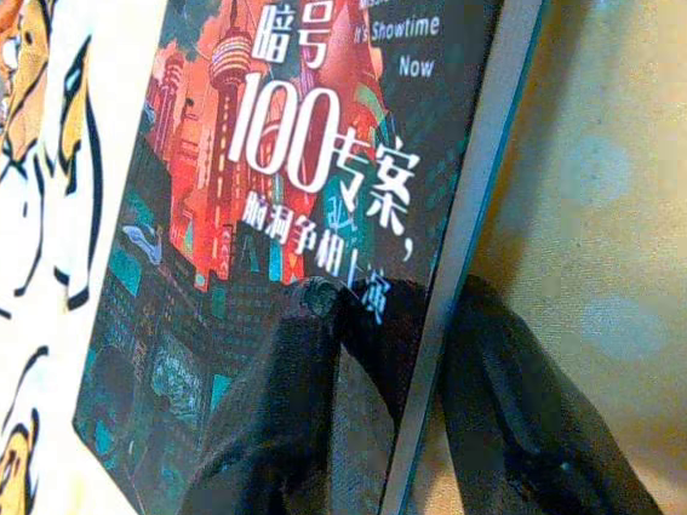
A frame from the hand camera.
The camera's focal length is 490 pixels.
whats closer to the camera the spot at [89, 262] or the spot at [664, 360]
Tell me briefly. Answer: The spot at [664, 360] is in front.
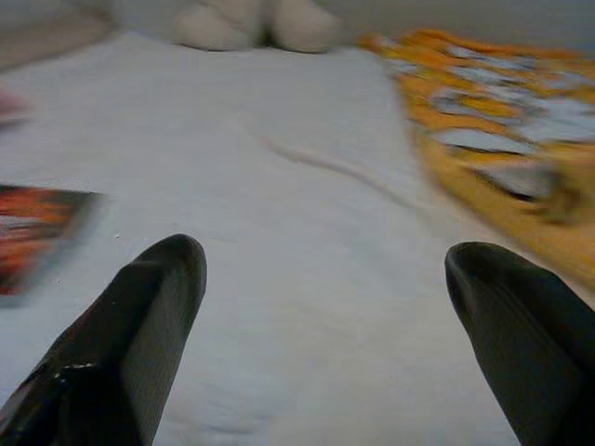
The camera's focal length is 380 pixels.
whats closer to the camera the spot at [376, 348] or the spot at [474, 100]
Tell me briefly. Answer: The spot at [376, 348] is in front.
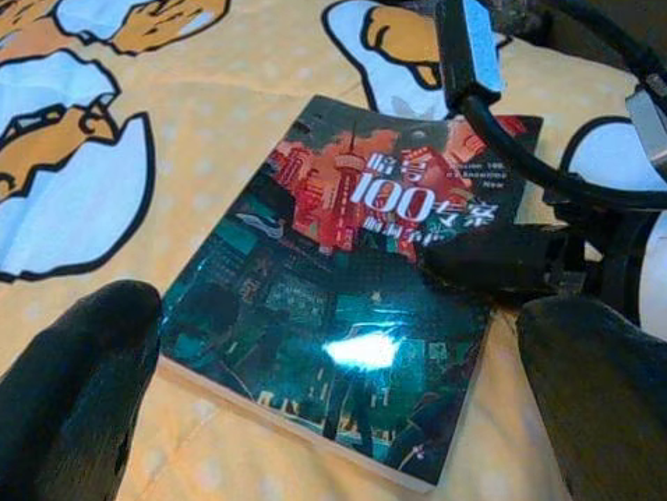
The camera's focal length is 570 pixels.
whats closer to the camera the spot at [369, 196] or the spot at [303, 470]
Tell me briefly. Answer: The spot at [303, 470] is in front.
